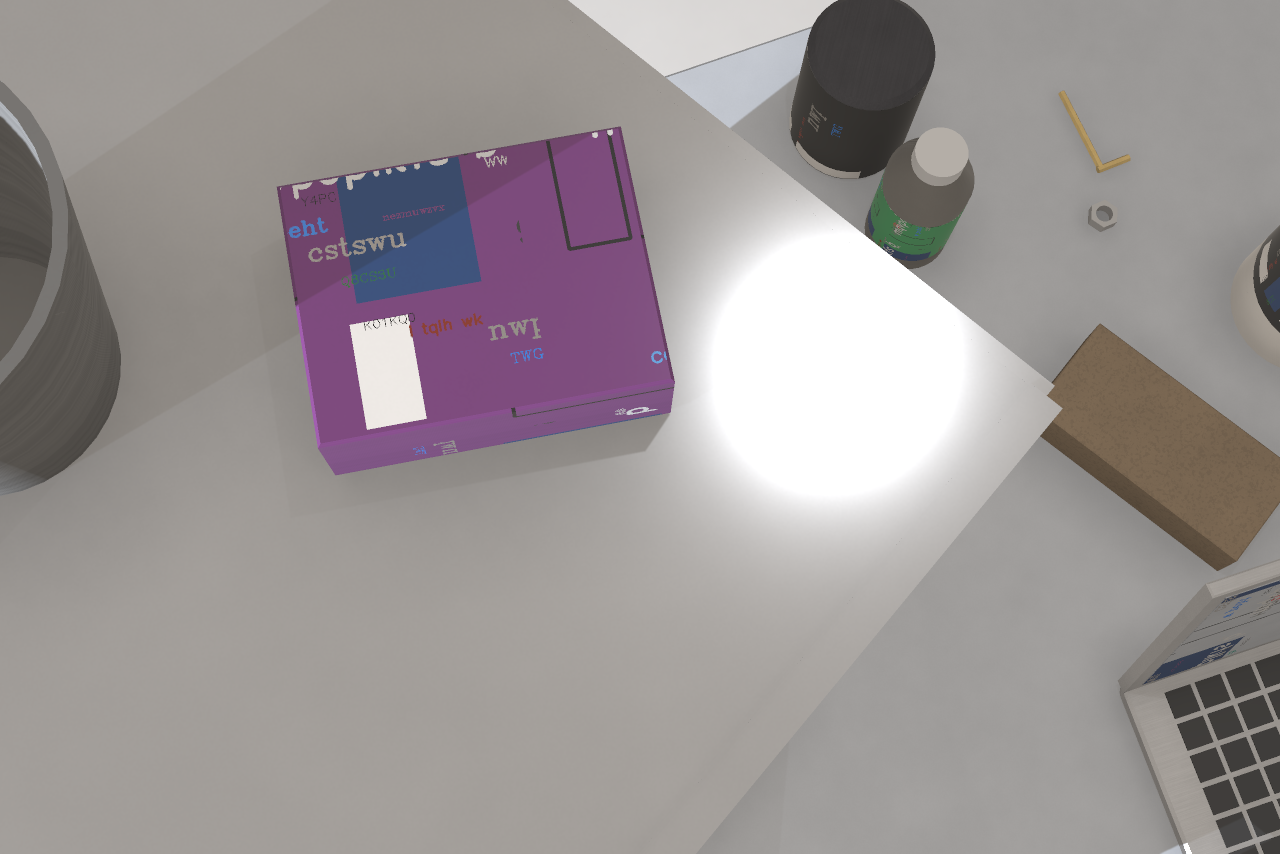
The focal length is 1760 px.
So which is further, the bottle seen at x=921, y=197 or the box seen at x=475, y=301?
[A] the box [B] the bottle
B
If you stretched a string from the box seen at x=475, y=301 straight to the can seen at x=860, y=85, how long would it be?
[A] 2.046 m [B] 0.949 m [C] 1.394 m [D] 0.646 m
D
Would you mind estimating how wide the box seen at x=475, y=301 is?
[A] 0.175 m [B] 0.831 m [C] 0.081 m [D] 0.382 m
C
